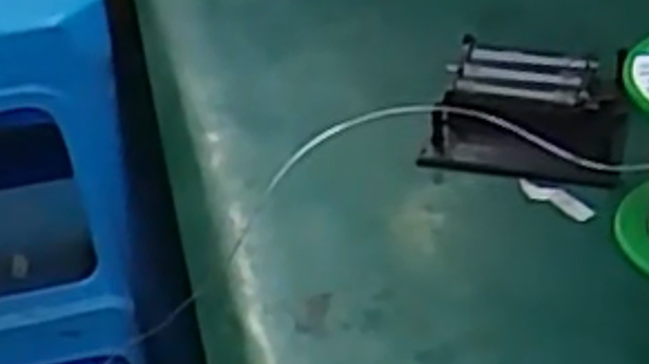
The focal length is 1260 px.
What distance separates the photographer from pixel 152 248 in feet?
4.232

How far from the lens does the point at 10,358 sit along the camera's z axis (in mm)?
1317

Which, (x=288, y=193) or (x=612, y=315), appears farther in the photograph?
(x=288, y=193)

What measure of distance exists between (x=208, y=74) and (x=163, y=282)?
0.744 metres

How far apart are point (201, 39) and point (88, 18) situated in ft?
2.134

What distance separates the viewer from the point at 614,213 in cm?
48.1

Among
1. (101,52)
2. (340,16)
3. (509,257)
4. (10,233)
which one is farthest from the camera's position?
(10,233)

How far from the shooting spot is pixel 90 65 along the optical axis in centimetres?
122.4

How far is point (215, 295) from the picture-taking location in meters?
0.463

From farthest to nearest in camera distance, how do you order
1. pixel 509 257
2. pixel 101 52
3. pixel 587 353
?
pixel 101 52 > pixel 509 257 > pixel 587 353

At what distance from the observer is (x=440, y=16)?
0.619 meters

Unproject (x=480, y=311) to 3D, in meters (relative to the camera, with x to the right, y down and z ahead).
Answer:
(0.056, 0.046, 0.449)

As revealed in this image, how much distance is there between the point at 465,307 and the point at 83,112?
2.707 feet

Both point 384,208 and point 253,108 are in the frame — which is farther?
point 253,108

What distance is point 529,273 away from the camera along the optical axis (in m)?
0.465

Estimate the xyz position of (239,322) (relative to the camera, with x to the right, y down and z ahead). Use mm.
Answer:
(-30, 49, 448)

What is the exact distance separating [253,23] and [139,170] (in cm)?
68.1

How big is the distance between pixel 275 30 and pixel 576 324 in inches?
9.50

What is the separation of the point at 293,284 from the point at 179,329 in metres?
0.890

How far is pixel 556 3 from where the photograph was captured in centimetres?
64.4

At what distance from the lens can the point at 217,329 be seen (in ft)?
1.483

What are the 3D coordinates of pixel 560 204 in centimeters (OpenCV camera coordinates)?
(9.2, 0.9, 48.9)
